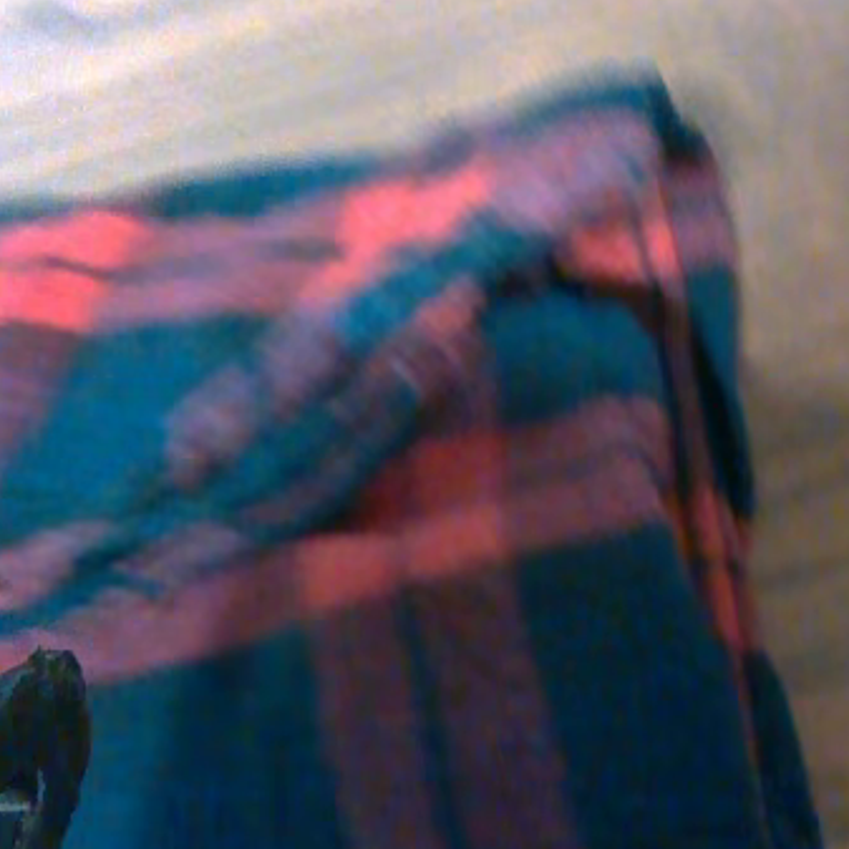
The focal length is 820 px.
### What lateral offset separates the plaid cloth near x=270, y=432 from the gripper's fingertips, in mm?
35 millimeters left

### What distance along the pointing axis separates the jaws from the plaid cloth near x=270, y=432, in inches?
1.9 inches

